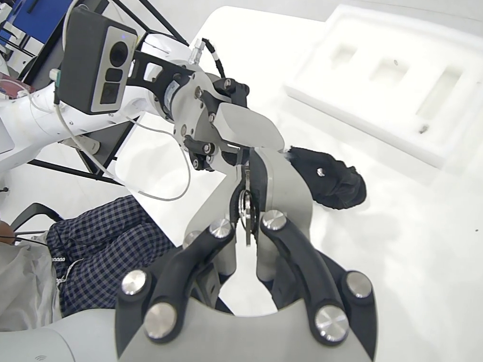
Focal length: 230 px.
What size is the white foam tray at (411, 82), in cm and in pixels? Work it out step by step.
Physical span ~ 30.1 cm
Edges: (322, 34), (479, 110)
Apparent span = sqrt((479 - 322)**2 + (110 - 34)**2) = 174 px
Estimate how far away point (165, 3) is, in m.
1.95
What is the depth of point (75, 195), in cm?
170.2
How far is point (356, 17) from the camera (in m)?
0.42
